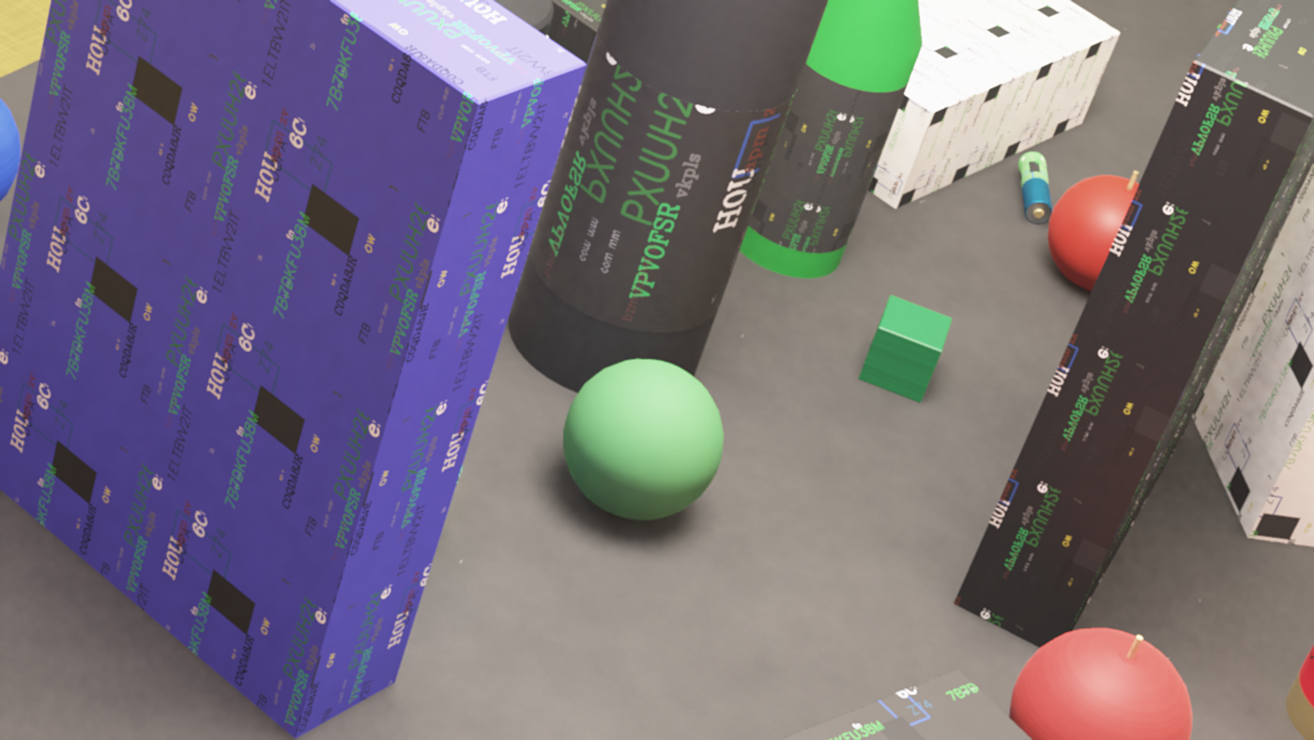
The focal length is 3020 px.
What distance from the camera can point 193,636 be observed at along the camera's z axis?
1.12m

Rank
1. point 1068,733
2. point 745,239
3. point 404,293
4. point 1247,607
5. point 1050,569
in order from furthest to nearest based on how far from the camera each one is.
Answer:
point 745,239 > point 1247,607 > point 1050,569 > point 1068,733 > point 404,293

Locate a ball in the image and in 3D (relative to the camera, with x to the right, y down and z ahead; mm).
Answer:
(643, 439), at (-6, 28, 1220)

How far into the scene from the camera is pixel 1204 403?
4.725 ft

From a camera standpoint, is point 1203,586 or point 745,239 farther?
point 745,239

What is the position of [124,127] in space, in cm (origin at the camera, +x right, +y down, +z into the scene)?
(-18.6, -8.5, 105.5)

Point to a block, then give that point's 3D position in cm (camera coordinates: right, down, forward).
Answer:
(905,348), at (11.4, -1.0, 138.2)

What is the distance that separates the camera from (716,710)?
1181 mm

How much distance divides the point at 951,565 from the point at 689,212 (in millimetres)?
191

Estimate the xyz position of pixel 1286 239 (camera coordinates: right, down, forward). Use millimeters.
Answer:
(289, -60, 1384)

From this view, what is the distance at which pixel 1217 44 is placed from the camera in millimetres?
1143

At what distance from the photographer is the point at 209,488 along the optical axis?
108.7cm

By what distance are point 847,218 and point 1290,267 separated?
210 millimetres

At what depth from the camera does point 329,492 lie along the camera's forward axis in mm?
1047

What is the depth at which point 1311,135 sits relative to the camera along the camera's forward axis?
1185mm

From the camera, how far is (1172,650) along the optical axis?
4.253 feet

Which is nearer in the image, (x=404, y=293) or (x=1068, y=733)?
(x=404, y=293)

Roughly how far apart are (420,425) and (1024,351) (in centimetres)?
49.4

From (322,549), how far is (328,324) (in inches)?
3.44
